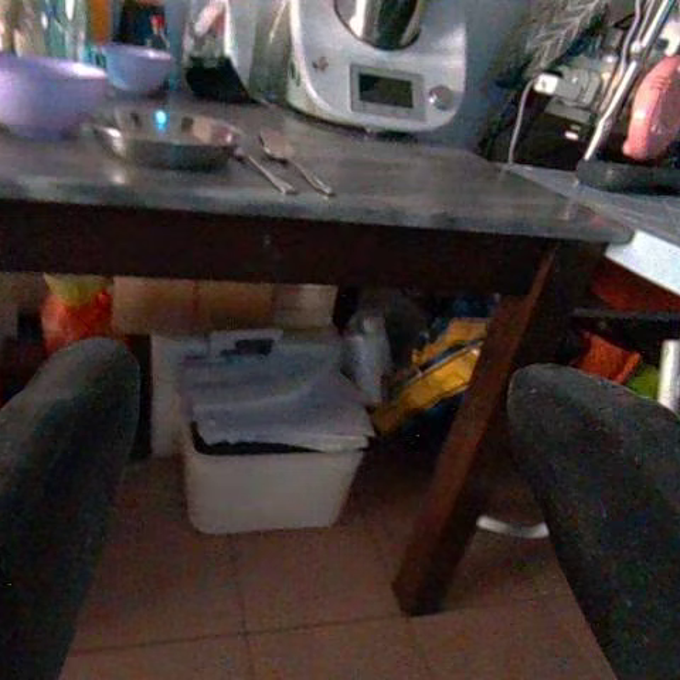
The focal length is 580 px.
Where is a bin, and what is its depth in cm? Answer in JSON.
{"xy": [269, 461], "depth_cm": 101.8}
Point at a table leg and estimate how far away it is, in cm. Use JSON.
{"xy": [476, 439], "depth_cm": 78.6}
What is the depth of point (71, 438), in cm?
7.3
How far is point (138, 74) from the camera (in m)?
0.884
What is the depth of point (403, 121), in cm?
89.5
